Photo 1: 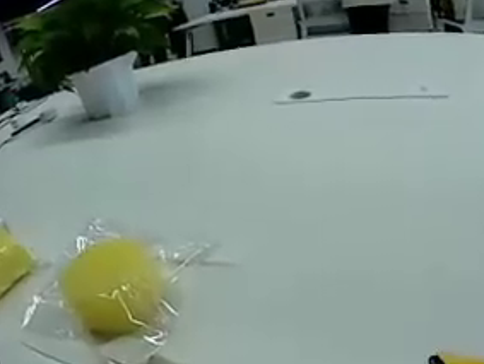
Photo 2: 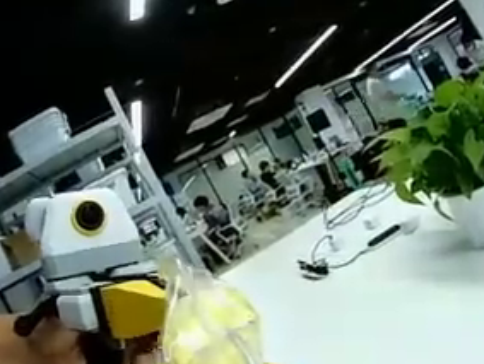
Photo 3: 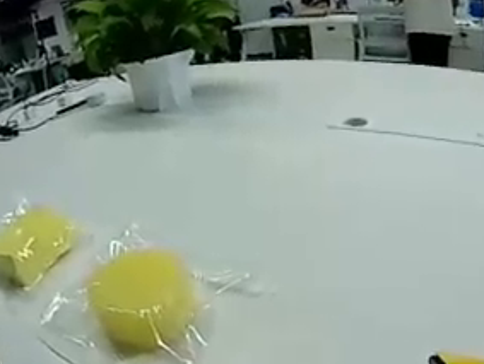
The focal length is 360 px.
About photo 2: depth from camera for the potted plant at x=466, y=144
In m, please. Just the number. 0.491
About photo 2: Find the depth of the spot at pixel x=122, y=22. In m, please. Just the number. 2.781
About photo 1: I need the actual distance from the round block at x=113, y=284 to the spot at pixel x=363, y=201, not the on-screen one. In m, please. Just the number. 0.227
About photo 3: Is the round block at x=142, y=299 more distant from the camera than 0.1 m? Yes.
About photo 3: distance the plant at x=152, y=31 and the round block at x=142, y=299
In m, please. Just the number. 0.624
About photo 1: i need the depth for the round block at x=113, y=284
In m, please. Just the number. 0.234
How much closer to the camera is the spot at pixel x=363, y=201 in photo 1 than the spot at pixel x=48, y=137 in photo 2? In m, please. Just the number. 1.779
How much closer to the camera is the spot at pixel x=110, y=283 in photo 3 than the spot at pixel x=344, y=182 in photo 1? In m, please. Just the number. 0.103
